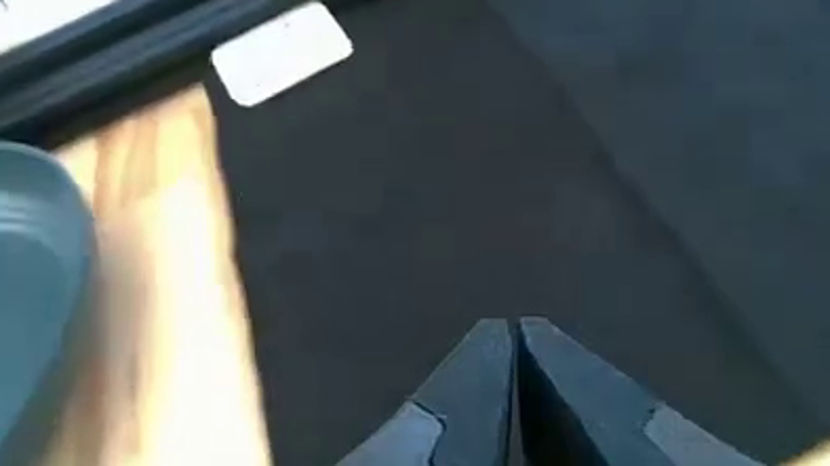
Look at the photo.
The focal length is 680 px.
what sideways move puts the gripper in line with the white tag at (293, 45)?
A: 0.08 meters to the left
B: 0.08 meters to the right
A
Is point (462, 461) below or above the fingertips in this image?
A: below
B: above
A
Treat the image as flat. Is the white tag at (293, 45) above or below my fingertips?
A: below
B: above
B
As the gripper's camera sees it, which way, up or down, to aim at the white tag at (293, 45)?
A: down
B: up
B
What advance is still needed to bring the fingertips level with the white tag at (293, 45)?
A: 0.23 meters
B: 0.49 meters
A
